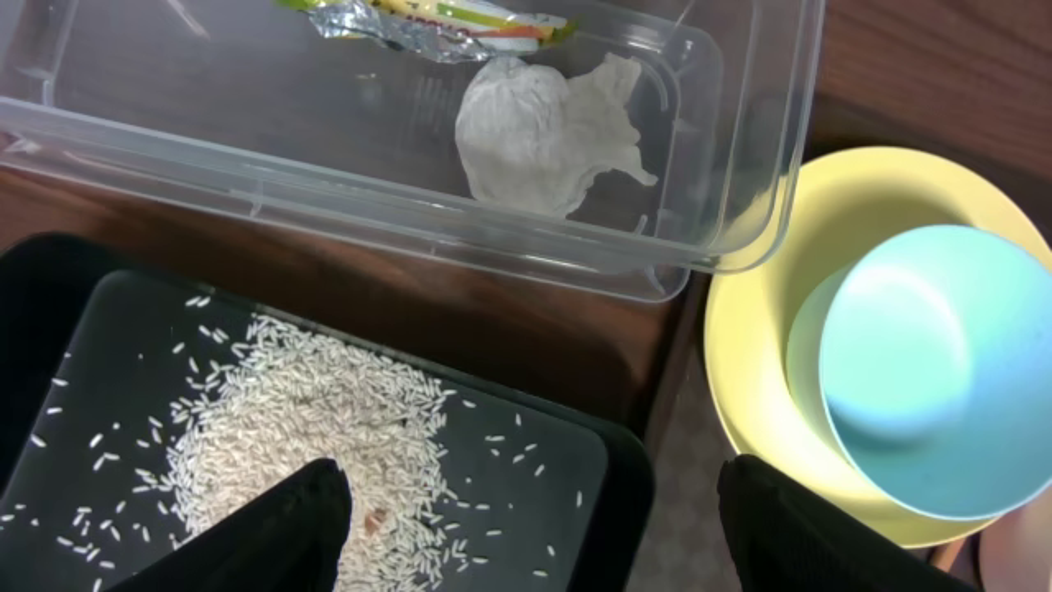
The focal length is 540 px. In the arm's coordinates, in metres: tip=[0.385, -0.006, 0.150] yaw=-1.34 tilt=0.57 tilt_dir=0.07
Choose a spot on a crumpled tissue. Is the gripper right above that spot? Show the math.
Crumpled tissue: at (543, 134)
Where the gripper would land: (492, 403)
Error right in the picture ~ 0.018 m
Error up in the picture ~ 0.115 m
Picture right, in the arm's axes = (cos(yaw), sin(yaw)) = (cos(-1.34), sin(-1.34)) = (0.229, -0.973)
Picture up, in the arm's axes = (-sin(yaw), cos(yaw)) = (0.973, 0.229)
Move = error right * picture right + error up * picture up = 0.018 * (0.229, -0.973) + 0.115 * (0.973, 0.229) = (0.116, 0.009) m
Target = tip + move = (0.385, -0.006) + (0.116, 0.009) = (0.501, 0.003) m
Length of the move = sqrt(0.116**2 + 0.009**2) = 0.116 m
Lined up (within 0.02 m)? 0.116 >= 0.02, so no
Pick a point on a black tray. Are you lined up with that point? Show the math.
Black tray: at (68, 313)
Where the gripper would land: (492, 403)
Error right in the picture ~ -0.189 m
Error up in the picture ~ 0.039 m
Picture right, in the arm's axes = (cos(yaw), sin(yaw)) = (cos(-1.34), sin(-1.34)) = (0.229, -0.973)
Picture up, in the arm's axes = (-sin(yaw), cos(yaw)) = (0.973, 0.229)
Move = error right * picture right + error up * picture up = -0.189 * (0.229, -0.973) + 0.039 * (0.973, 0.229) = (-0.005, 0.193) m
Target = tip + move = (0.385, -0.006) + (-0.005, 0.193) = (0.380, 0.187) m
Length of the move = sqrt((-0.005)**2 + 0.193**2) = 0.193 m
Lined up (within 0.02 m)? 0.193 >= 0.02, so no
